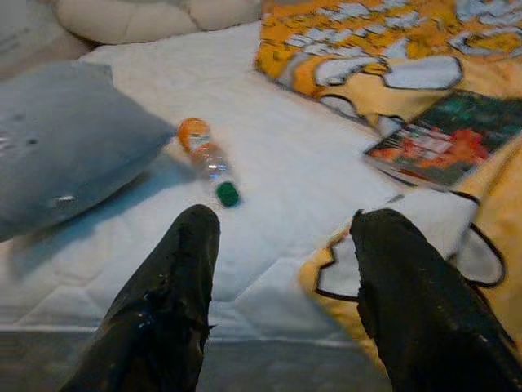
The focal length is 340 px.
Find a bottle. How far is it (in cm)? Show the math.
Location: (207, 157)
Edge pixels: (196, 169), (224, 154)
Size in pixels = √((224 − 196)² + (169 − 154)²) = 32 px
Actual size ≈ 4.6 cm
Depth = focal length × actual size / size in pixels = 340 × 4.6 / 32 = 48.9 cm
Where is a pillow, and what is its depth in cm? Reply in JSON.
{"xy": [77, 139], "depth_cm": 42.9}
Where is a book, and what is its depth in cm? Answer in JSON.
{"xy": [435, 150], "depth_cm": 42.9}
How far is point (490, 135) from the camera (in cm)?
41.1
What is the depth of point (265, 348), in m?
0.42
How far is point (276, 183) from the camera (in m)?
0.48
